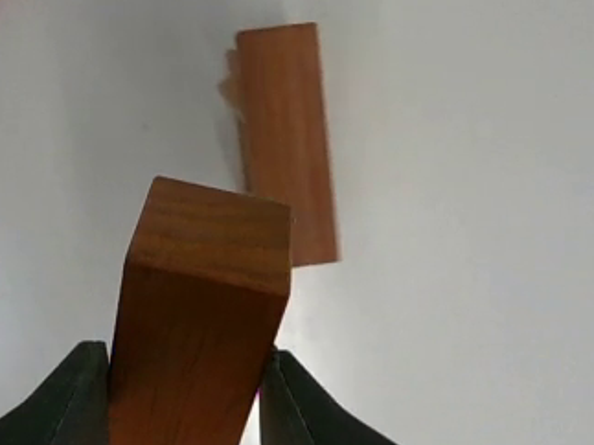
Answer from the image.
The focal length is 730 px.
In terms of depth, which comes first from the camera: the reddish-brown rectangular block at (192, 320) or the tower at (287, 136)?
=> reddish-brown rectangular block
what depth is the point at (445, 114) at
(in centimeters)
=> 36.7
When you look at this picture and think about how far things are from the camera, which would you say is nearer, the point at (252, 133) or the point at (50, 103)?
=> point at (252, 133)
